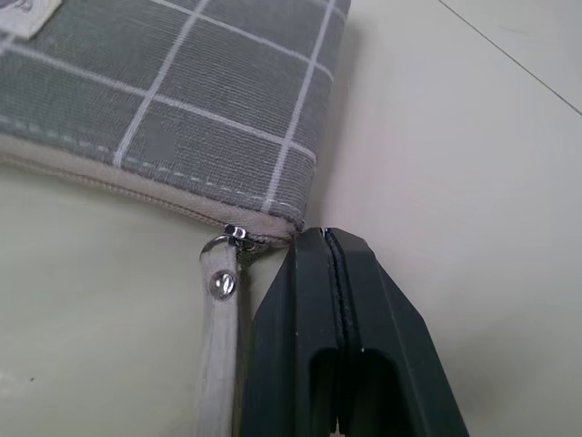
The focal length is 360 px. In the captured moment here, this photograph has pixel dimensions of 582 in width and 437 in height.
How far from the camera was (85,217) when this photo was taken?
94 mm

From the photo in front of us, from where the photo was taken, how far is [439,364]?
5.8 cm

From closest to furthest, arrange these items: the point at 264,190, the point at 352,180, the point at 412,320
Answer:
1. the point at 412,320
2. the point at 264,190
3. the point at 352,180

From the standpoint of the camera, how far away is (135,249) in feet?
0.306

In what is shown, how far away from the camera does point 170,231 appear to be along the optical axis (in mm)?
91

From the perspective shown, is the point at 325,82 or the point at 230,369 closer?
the point at 230,369

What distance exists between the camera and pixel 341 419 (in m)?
0.064

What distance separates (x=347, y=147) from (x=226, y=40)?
53 mm

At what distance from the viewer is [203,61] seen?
0.334 ft

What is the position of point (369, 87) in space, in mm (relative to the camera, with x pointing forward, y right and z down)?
(148, 34, -54)

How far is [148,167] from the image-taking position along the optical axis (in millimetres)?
85

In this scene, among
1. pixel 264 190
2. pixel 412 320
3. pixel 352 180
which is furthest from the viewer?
pixel 352 180

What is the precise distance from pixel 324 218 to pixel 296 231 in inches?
0.97

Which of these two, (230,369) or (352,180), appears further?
(352,180)

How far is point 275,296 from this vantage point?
0.068m

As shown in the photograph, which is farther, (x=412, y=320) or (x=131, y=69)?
(x=131, y=69)

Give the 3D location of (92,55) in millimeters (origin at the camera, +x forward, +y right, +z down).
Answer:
(93, -51, -43)

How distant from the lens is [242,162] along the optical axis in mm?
91

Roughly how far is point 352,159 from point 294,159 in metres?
0.037

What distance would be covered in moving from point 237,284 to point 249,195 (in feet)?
0.071

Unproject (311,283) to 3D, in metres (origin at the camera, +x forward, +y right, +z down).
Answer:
(0.067, 0.005, 0.012)

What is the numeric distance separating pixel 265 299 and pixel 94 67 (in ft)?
0.246
